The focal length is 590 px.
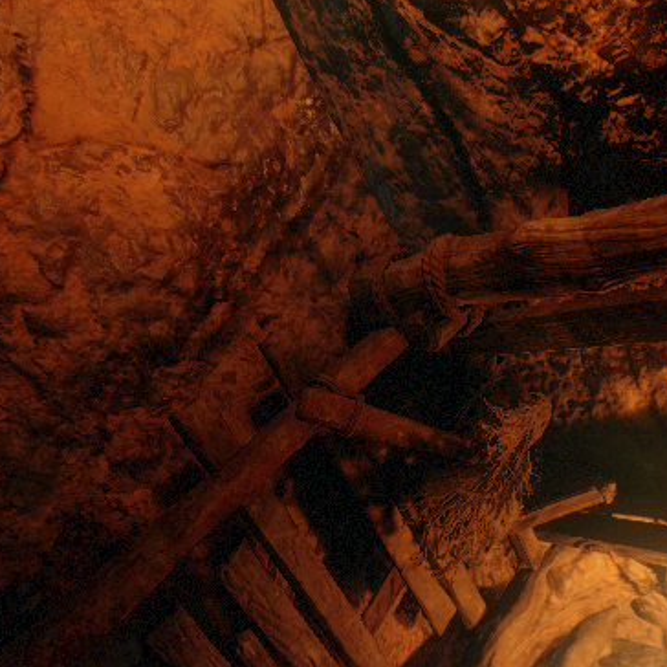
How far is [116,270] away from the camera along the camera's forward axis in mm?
3488

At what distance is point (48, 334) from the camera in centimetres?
323

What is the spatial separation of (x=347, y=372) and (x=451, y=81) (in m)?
1.88

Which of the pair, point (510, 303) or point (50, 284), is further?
point (510, 303)

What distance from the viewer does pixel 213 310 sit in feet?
12.7

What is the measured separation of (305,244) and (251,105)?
989mm

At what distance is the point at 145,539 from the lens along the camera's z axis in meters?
2.94

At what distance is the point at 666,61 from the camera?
2.77 metres

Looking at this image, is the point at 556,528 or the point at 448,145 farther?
the point at 556,528

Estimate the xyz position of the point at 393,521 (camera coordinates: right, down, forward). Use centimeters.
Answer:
(43, 136, 406)

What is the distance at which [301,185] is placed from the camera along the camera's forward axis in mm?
4409

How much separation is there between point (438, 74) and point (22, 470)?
332cm

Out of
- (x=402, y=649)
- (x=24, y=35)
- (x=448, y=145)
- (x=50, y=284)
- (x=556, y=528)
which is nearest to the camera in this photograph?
(x=50, y=284)

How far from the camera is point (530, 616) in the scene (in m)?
4.50

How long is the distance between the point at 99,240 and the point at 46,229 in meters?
0.28

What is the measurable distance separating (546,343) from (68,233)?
2933 mm

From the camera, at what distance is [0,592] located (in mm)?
3048

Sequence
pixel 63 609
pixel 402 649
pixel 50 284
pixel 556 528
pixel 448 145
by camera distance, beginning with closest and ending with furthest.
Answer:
pixel 63 609 < pixel 50 284 < pixel 448 145 < pixel 402 649 < pixel 556 528

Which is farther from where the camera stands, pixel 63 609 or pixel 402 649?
pixel 402 649

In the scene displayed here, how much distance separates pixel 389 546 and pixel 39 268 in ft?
9.15

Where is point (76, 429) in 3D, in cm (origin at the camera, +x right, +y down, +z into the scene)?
(-142, 55, 331)

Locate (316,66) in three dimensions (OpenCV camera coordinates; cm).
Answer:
(-11, -187, 447)

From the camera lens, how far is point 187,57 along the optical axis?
4106 mm
